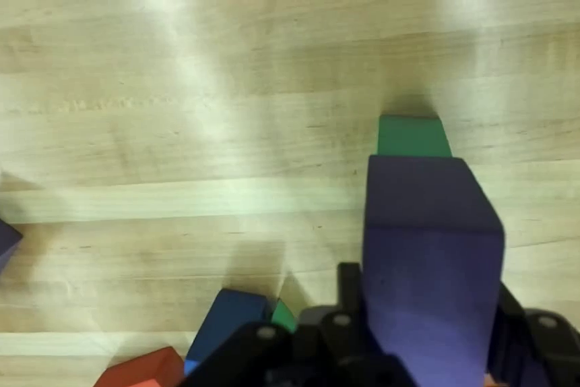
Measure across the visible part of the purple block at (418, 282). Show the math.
Real size ≈ 3.7 cm
Endpoints: (363, 279), (499, 287)
Size in the image = √((499 - 363)² + (287 - 279)²) = 136 px
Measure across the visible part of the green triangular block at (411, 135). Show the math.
Real size ≈ 3.6 cm
Endpoints: (378, 135), (446, 137)
Size in the image = √((446 - 378)² + (137 - 135)²) = 68 px
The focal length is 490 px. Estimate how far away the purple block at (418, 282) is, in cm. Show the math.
Depth = focal length × real size / size in the image = 490 × 3.7 / 136 = 13.3 cm
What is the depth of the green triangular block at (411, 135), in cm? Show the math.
Depth = focal length × real size / size in the image = 490 × 3.6 / 68 = 25.9 cm
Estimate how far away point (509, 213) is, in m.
0.32
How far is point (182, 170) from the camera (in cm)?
32.8
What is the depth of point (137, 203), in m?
0.34
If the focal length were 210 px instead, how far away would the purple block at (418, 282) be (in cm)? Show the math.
Depth = focal length × real size / size in the image = 210 × 3.7 / 136 = 5.7 cm
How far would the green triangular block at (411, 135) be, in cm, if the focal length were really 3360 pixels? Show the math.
Depth = focal length × real size / size in the image = 3360 × 3.6 / 68 = 177.9 cm
